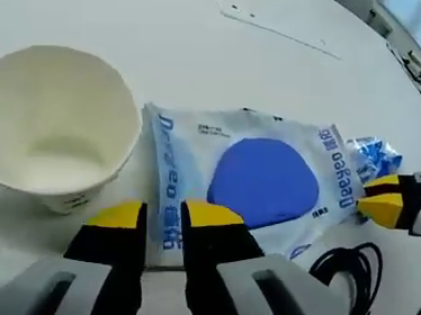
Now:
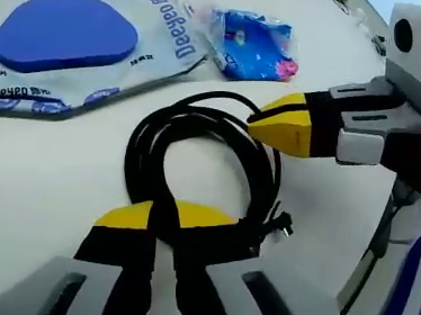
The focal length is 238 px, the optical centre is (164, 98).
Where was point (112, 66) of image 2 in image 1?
[300, 219]
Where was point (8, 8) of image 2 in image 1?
[215, 149]
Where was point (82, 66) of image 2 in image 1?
[283, 222]
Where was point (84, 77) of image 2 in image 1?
[284, 231]
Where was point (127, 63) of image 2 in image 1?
[310, 215]
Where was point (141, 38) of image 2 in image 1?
[320, 190]
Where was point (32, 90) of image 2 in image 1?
hidden
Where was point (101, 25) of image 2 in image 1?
[296, 178]
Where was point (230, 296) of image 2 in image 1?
on the gripper
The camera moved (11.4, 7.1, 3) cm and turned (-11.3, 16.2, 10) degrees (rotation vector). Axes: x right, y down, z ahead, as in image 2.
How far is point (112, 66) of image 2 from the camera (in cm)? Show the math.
Match in image 1: (300, 219)
Lens distortion: too large to triangulate
Depth ~ 16.4 cm
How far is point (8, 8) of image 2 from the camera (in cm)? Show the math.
Match in image 1: (215, 149)
Lens distortion: too large to triangulate
Depth ~ 14.8 cm
